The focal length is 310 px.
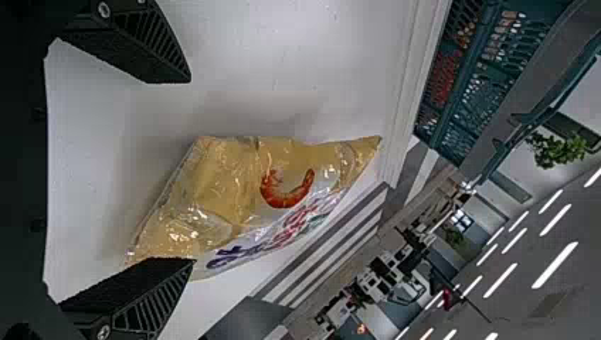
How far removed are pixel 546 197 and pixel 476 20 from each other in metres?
13.306

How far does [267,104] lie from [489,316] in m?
7.631

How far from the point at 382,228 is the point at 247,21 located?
6.472 meters

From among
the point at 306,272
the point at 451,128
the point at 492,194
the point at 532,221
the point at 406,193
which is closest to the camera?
the point at 451,128

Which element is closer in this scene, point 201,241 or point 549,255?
point 201,241

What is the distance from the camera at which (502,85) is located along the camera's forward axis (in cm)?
34.0

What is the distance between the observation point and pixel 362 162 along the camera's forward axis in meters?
0.324

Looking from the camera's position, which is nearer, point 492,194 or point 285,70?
point 285,70

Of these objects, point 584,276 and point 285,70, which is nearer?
point 285,70

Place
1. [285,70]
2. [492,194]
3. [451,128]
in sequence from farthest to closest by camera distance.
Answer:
[492,194]
[451,128]
[285,70]

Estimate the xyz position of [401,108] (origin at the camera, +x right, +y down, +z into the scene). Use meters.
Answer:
(0.145, -0.091, 0.461)

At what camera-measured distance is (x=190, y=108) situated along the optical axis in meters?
0.224

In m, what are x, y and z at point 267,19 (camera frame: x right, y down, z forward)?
(-0.027, -0.106, 0.218)

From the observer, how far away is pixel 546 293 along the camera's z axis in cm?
504.0

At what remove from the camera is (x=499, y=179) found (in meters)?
11.962

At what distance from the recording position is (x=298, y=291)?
16.561ft

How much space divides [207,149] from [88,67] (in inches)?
2.94

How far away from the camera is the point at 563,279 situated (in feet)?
16.361

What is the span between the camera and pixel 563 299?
4510mm

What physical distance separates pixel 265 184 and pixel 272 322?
593.8 centimetres

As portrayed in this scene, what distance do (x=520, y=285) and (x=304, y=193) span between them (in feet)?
25.712

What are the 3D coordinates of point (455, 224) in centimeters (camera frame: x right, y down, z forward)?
(634.8, 236.3, 1294.2)

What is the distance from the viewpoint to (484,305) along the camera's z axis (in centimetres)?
702.2
